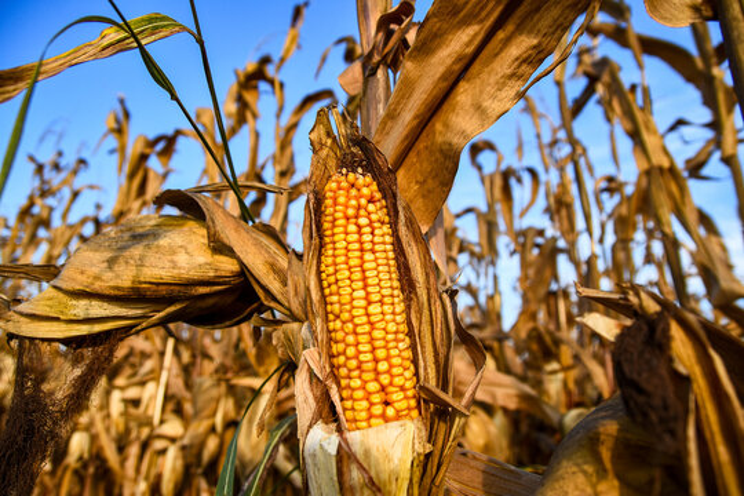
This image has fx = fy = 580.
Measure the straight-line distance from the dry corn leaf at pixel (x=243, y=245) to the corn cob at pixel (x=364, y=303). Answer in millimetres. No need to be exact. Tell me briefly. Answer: About 106 mm apart.
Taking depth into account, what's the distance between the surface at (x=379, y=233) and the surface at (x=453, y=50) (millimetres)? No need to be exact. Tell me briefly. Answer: 125 mm or so.
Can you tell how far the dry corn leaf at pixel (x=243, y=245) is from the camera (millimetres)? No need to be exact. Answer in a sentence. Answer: I'd say 397 mm.
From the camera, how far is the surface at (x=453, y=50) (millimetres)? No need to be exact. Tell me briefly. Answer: Close to 368 mm.
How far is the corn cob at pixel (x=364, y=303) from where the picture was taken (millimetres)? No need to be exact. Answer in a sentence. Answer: The depth is 342 mm.
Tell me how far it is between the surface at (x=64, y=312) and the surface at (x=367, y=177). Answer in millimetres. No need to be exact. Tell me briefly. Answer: Somewhere around 222 mm.
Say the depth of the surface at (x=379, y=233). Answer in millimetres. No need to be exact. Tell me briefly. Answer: Maybe 361 mm.
